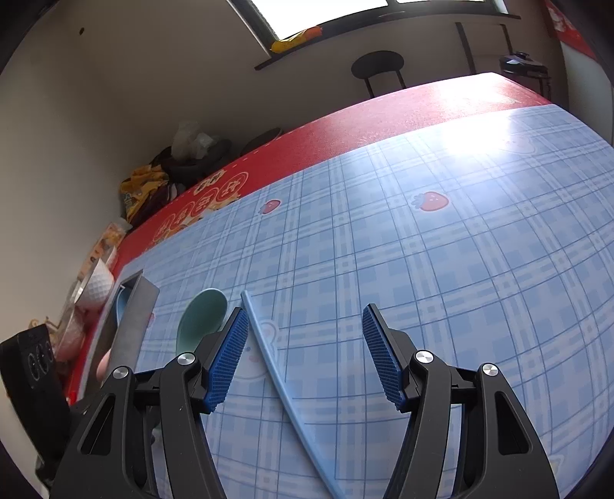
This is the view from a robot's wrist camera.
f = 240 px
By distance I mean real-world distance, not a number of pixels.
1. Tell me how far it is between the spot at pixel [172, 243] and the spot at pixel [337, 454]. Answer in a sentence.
The spot at pixel [172, 243] and the spot at pixel [337, 454] are 39.9 cm apart.
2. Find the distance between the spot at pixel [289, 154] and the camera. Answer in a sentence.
From the viewpoint of this photo, the spot at pixel [289, 154] is 35.8 cm away.
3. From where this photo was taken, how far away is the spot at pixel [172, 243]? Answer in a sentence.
The distance between the lens and the spot at pixel [172, 243] is 37.6 cm.
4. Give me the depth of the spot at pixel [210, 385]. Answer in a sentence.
The camera depth at the spot at pixel [210, 385] is 6.7 cm.
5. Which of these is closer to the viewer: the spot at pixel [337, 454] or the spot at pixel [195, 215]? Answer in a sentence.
From the camera's viewpoint, the closer of the spot at pixel [337, 454] and the spot at pixel [195, 215] is the spot at pixel [337, 454].
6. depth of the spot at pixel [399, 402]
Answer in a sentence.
Along the camera's viewing axis, the spot at pixel [399, 402] is 6.2 cm out.
